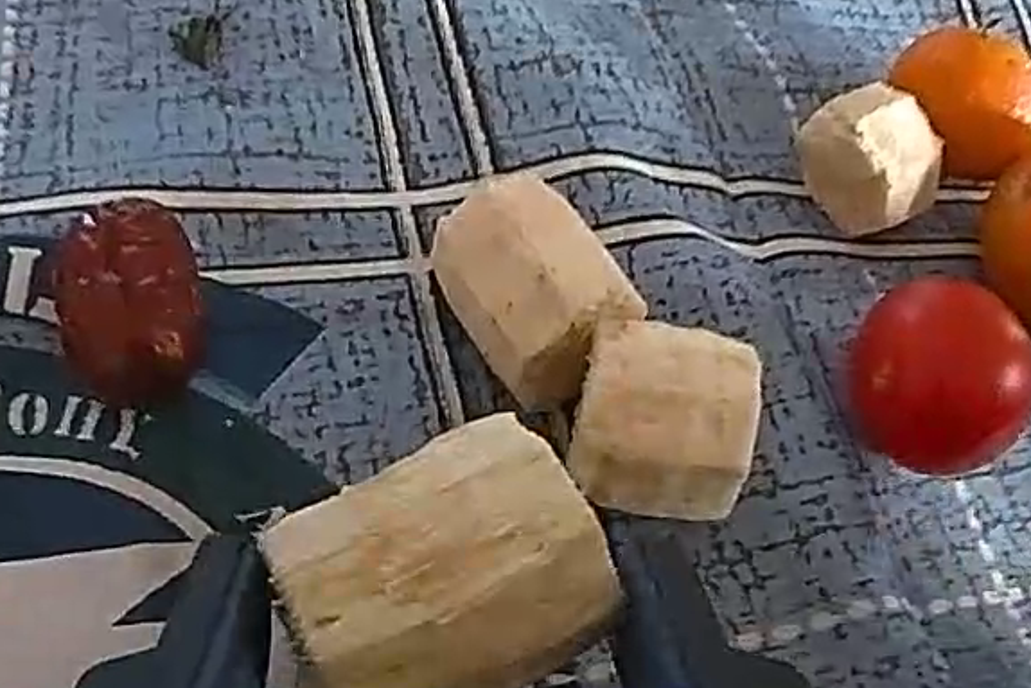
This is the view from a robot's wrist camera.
If the camera panned right, would the red date's distance from the centre of the view grow?
[A] yes
[B] no
A
If the red date were shoved to the left across the picture, would it head toward the middle or the edge?
[A] the edge
[B] the middle
A
